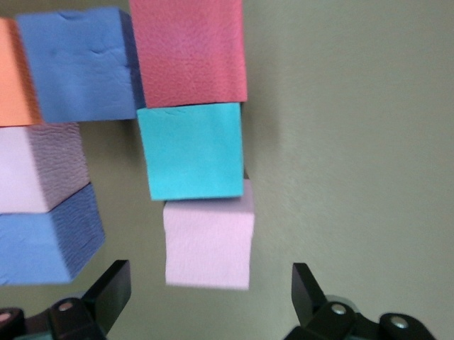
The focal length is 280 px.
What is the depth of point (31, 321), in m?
0.103
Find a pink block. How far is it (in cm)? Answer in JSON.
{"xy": [188, 40], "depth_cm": 14.6}
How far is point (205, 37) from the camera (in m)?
0.145
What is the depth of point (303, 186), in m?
0.231
